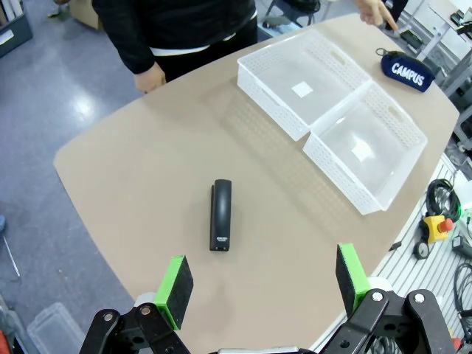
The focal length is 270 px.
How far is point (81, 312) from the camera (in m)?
1.075
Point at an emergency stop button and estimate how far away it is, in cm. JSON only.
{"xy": [436, 223], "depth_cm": 64.7}
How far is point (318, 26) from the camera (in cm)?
77.0
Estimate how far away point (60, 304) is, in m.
1.057
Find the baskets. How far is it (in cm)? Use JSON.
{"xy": [332, 114], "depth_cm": 53.7}
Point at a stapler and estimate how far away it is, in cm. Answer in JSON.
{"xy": [220, 214], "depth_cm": 42.2}
